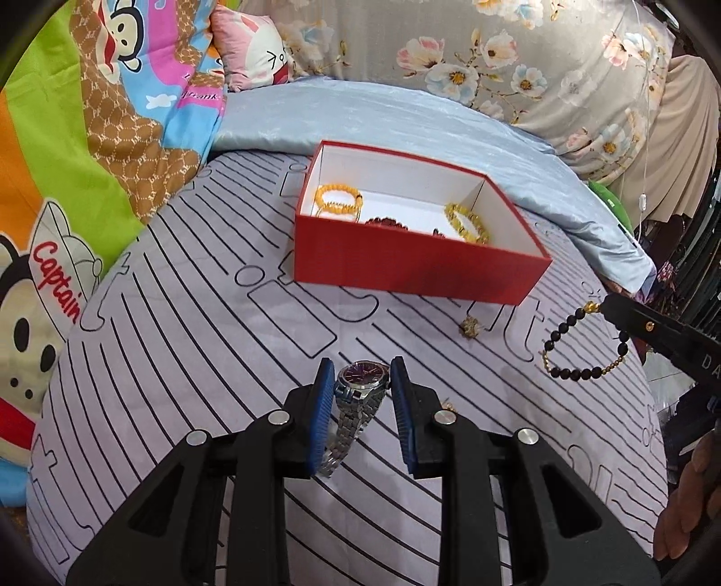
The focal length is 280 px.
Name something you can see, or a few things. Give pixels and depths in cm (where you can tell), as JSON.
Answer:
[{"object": "red open box", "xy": [418, 266], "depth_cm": 21.6}, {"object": "cartoon blanket", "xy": [67, 157]}, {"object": "silver watch", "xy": [360, 383], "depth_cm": 11.9}, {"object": "small gold trinket", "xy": [470, 326], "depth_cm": 22.2}]

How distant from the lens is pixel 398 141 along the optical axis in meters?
0.44

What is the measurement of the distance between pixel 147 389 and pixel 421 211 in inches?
13.70

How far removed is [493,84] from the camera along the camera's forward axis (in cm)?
82.0

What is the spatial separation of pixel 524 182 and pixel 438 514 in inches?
22.93

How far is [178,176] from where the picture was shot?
318 millimetres

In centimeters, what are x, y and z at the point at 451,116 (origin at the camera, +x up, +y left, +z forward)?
(64.8, -33.4, 82.6)

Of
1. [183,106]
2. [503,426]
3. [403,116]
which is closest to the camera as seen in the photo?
[503,426]

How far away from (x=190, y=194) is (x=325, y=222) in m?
0.23

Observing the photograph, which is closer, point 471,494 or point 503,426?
point 471,494

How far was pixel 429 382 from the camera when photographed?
0.19 metres

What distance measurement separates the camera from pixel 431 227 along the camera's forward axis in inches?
12.66

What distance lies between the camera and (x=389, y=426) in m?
0.16

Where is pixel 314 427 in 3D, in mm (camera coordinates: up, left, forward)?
(-41, 14, 77)

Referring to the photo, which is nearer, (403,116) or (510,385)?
(510,385)

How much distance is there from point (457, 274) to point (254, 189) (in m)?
0.26

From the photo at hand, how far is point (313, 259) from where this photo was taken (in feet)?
0.69

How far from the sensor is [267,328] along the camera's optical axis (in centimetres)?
19.3
